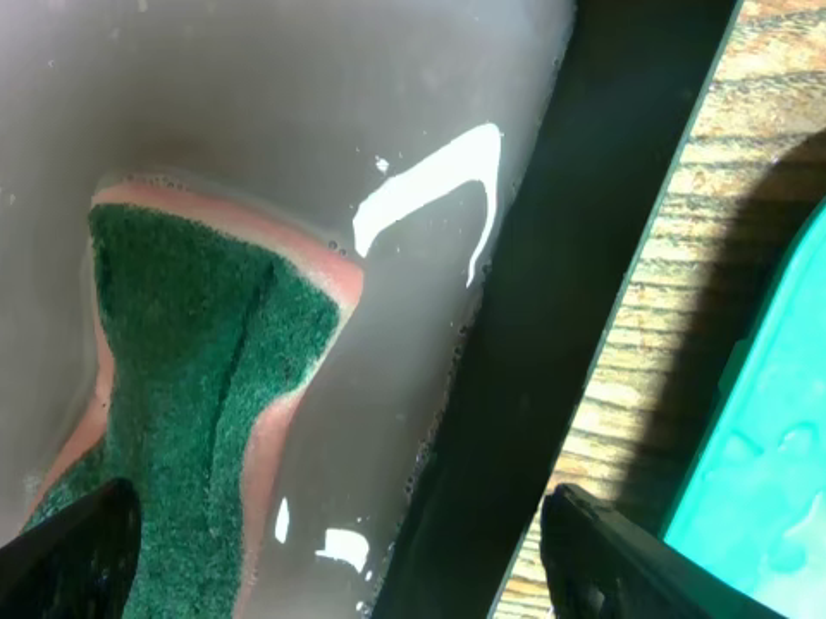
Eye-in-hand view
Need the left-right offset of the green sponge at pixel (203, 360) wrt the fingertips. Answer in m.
left 0.024 metres
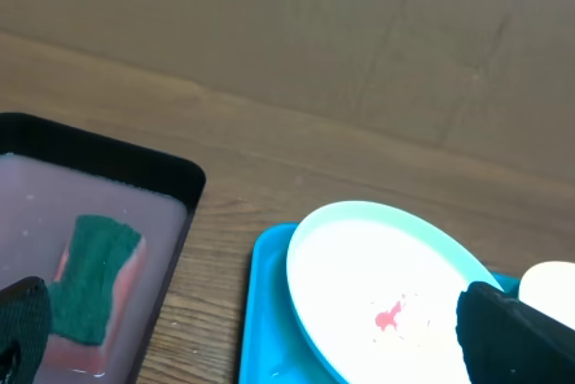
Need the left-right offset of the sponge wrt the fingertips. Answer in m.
left 0.097 metres
